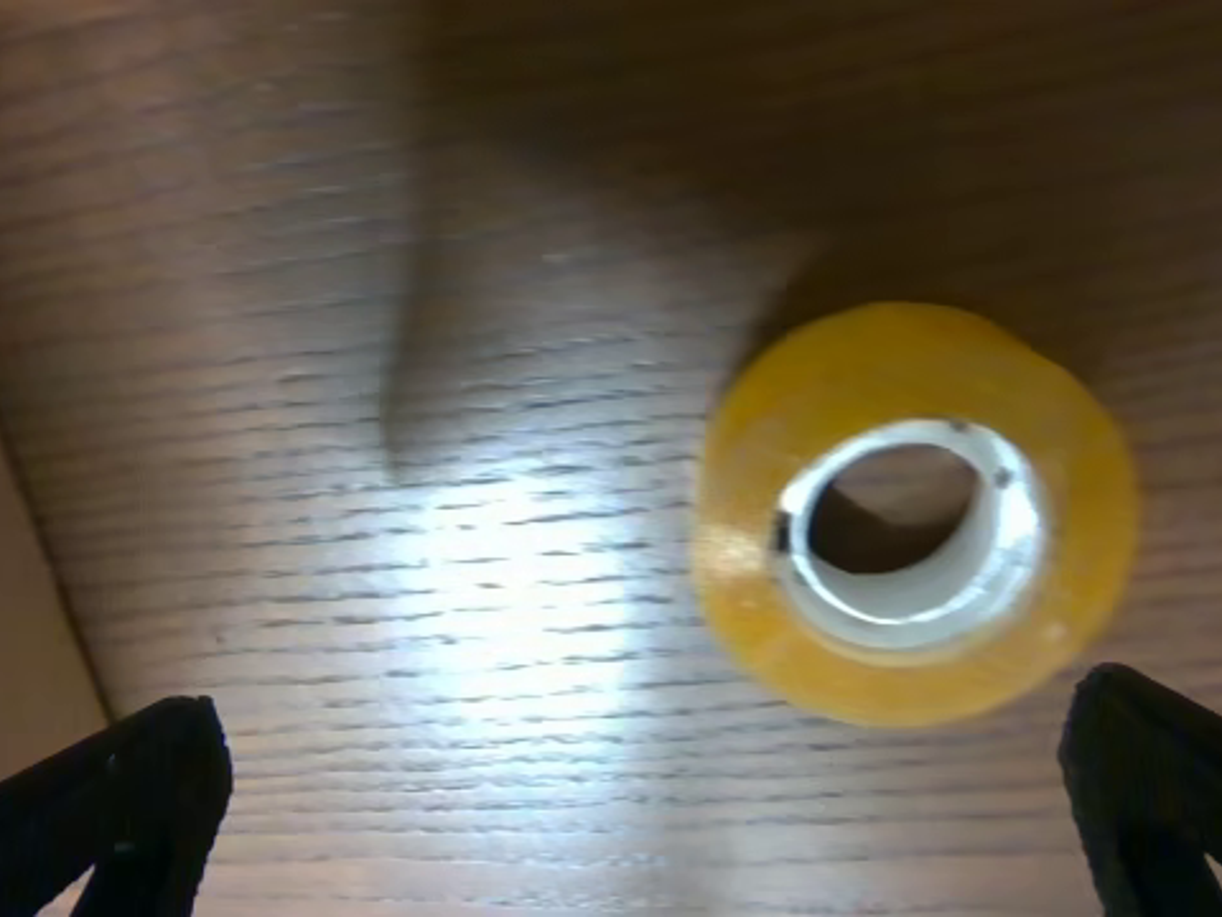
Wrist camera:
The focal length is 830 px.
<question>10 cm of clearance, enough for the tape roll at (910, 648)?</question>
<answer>yes</answer>
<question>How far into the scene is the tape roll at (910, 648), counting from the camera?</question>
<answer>around 0.113 m</answer>
